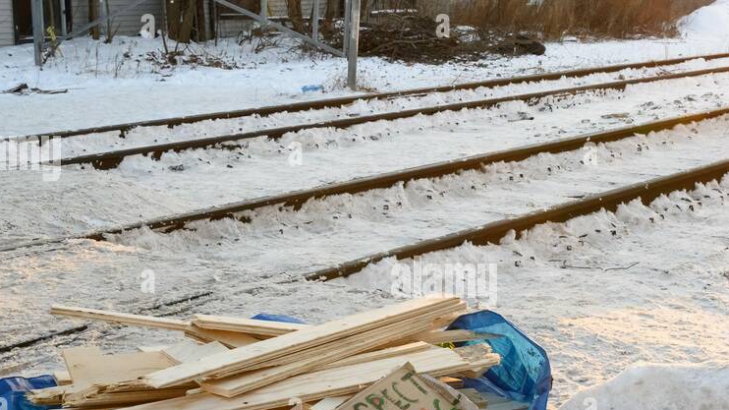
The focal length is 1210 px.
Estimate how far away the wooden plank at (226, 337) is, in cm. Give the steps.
Edge pixels: (185, 330), (258, 341)
Actual size: about 31.4 cm
Size in the image = sqrt((258 - 185)^2 + (341 - 330)^2) = 74 px
Distance = focal length * actual size / size in the image = 1210 * 31.4 / 74 = 513.4 cm
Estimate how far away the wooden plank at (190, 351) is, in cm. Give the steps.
Edge pixels: (172, 358), (222, 344)
Actual size: about 21.5 cm
Size in the image = sqrt((222 - 172)^2 + (358 - 344)^2) = 52 px
Distance = focal length * actual size / size in the image = 1210 * 21.5 / 52 = 500.3 cm
